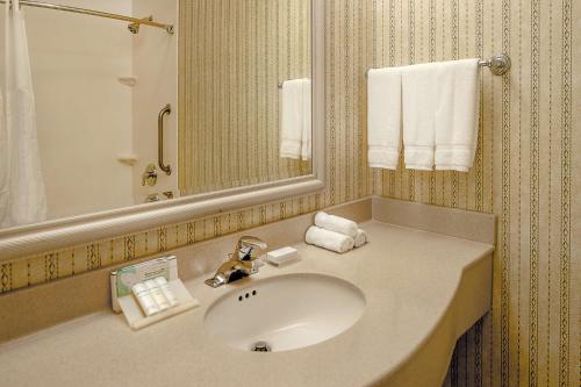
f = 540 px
Prompt: How far away from the viewer does the white folded towel located at x=457, y=114 sit?
Response: 159 centimeters

Prompt: How far into the scene is the white sink basin located at x=285, y=312, counting from the camera?
Response: 142 centimeters

Prompt: Say the depth of the rolled white towel located at x=329, y=239.
Response: 161 centimeters

Prompt: Between the spot at pixel x=192, y=61 and the spot at pixel x=47, y=222, which is nearer the lens?
Response: the spot at pixel x=47, y=222

Prompt: Determine whether the spot at pixel x=576, y=296 is located at a distance greater than 300 centimeters from the camera. (yes/no)
Response: no

Prompt: Could you estimate how far the spot at pixel x=169, y=277 is from the camera?
Response: 131 centimeters

Prompt: Report the point-to-point distance between the white folded towel located at x=457, y=114 and the spot at pixel x=192, y=61.
Response: 78 centimeters

